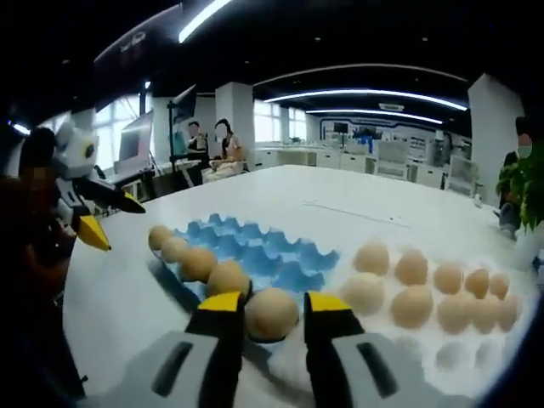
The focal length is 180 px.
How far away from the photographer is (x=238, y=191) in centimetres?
58.4

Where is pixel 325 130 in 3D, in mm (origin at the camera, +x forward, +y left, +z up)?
(5805, -1868, 2894)

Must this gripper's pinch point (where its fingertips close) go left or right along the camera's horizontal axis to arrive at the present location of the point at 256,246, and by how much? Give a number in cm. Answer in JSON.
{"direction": "left", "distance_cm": 3.3}

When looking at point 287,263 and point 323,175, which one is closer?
point 287,263

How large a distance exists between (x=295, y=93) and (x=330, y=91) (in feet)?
3.57

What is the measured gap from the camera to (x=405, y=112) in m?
4.11

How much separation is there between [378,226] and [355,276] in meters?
0.22

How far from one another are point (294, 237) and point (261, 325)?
204mm

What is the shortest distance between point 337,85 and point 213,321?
17.275ft

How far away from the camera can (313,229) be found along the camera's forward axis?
12.86 inches

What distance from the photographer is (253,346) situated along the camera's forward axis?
12.1 cm

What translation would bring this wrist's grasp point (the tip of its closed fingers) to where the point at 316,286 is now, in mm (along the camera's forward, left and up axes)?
(31, -30, -18)

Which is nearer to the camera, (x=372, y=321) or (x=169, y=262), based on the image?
(x=372, y=321)

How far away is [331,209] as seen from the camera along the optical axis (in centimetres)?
41.2

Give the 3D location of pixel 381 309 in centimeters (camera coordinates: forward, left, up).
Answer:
(11.1, -8.8, -8.2)

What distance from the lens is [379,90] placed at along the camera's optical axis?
3.15m

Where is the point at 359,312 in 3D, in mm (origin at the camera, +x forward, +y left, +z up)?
(116, -70, -83)

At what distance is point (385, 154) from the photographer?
192.8cm

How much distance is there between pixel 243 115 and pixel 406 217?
14.579 feet

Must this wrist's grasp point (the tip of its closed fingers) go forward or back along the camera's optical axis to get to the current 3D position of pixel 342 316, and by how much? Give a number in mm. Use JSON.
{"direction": "back", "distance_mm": 58}

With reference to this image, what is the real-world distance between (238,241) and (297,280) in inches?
3.76

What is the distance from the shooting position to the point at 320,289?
5.85 inches

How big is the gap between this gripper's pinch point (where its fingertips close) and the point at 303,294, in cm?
4.3

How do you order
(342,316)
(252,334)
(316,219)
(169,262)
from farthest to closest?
(316,219) > (169,262) > (252,334) > (342,316)

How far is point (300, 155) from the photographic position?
351.2cm

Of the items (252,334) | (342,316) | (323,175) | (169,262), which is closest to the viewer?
(342,316)

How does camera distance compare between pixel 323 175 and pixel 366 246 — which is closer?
pixel 366 246
